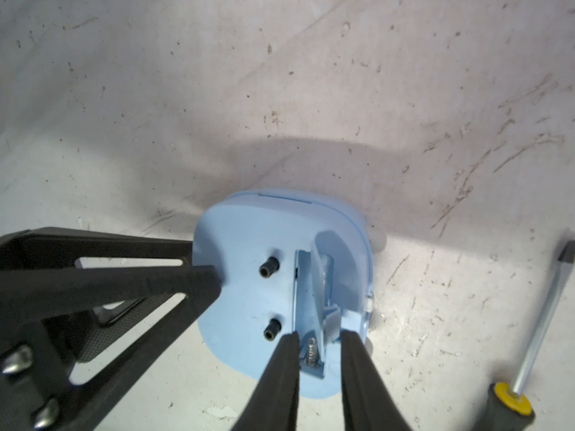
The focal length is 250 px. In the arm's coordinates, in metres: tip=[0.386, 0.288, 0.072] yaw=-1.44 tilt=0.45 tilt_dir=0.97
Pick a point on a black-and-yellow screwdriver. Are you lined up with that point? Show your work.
Black-and-yellow screwdriver: pixel (509, 415)
Where the gripper would land: (321, 341)
Gap right in the image ≈ 0.078 m
Gap up in the image ≈ -0.042 m
Image right, in the arm's axes = (cos(yaw), sin(yaw)) = (cos(-1.44), sin(-1.44)) = (0.130, -0.991)
Image up, in the arm's axes = (-sin(yaw), cos(yaw)) = (0.991, 0.130)
Move = gap right × image right + gap up × image up = 0.078 × (0.130, -0.991) + (-0.042) × (0.991, 0.130) = (-0.031, -0.083) m
New position = tip + move = (0.386, 0.288) + (-0.031, -0.083) = (0.355, 0.205) m
Distance to move = √((-0.031)² + (-0.083)²) = 0.089 m
Lined up (within 0.02 m)? 0.089 ≥ 0.02, so no
